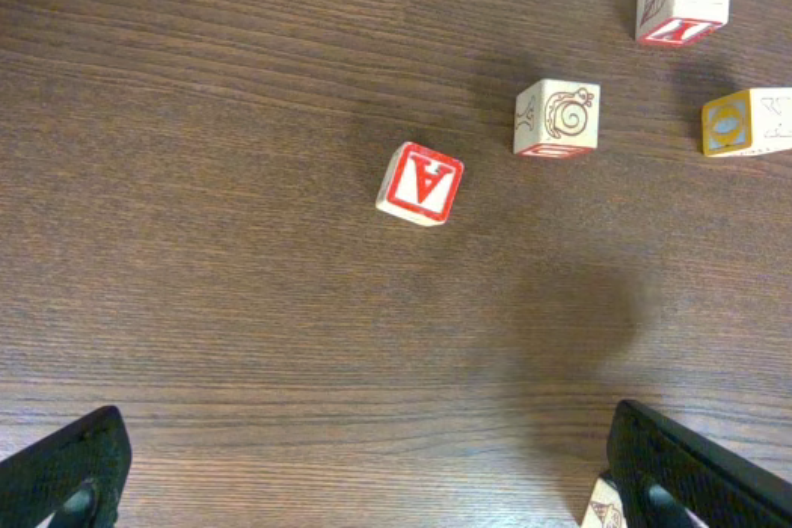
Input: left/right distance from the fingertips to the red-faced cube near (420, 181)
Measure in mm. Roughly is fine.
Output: 23 mm to the right
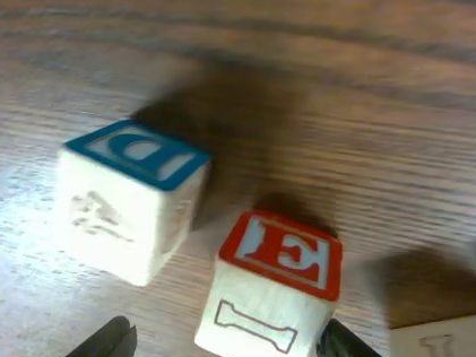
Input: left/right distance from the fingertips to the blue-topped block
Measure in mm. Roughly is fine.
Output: 21 mm to the left
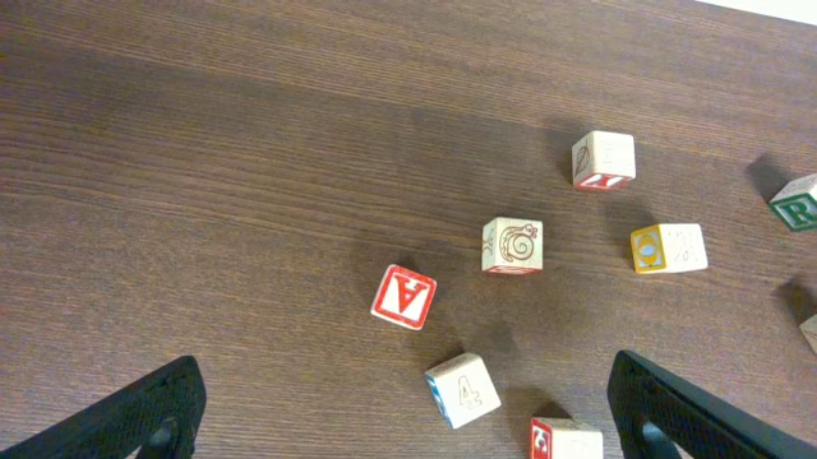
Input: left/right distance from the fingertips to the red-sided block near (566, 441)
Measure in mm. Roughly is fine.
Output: 91 mm to the right
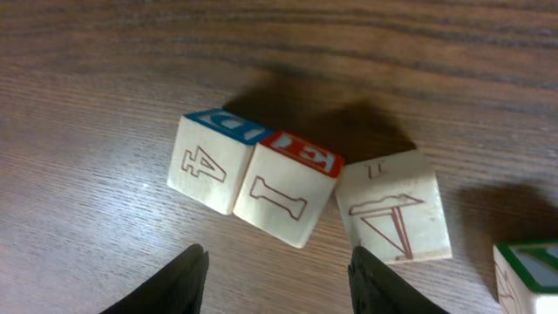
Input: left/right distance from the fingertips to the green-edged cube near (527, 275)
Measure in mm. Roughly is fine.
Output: 82 mm to the right
